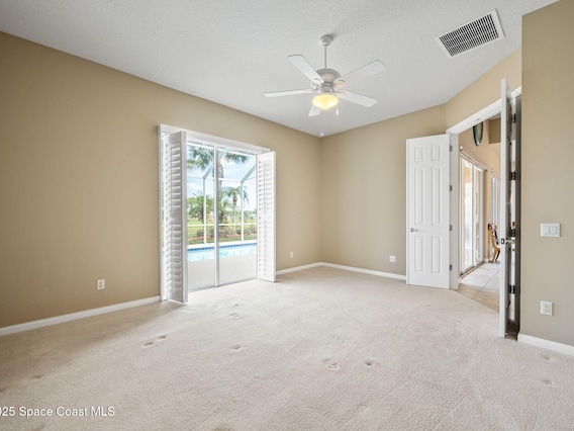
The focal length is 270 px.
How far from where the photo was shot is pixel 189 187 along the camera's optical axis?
4.48 metres

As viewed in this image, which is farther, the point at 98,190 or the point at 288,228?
the point at 288,228

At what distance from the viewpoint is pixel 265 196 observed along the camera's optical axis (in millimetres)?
5166

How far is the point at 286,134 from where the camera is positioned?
19.0ft

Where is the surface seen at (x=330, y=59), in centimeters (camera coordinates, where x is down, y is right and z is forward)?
(-184, 53, 319)

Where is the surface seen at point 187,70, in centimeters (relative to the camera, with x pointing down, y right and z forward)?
(-185, -126, 354)

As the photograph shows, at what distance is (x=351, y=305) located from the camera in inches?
144

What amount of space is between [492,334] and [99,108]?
5165 millimetres

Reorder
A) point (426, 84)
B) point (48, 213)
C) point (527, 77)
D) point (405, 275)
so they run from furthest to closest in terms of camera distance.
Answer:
point (405, 275) > point (426, 84) > point (48, 213) > point (527, 77)

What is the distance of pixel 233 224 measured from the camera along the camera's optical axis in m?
7.09

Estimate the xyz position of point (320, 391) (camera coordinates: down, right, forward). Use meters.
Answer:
(1.22, 0.24, 1.89)

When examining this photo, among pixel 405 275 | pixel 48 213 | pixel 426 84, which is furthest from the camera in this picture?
pixel 405 275

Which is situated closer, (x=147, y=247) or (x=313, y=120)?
(x=147, y=247)

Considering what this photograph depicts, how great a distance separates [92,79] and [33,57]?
1.68 feet

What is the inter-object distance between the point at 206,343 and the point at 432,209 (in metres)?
3.90

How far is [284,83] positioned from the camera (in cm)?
381

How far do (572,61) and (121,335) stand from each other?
492 cm

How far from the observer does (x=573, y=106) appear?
221 centimetres

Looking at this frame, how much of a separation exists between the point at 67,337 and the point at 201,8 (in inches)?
134

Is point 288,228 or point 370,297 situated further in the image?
point 288,228

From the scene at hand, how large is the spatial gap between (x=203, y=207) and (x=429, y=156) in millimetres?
4065

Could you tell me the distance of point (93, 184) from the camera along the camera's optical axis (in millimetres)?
3460

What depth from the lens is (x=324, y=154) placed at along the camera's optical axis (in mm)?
6420
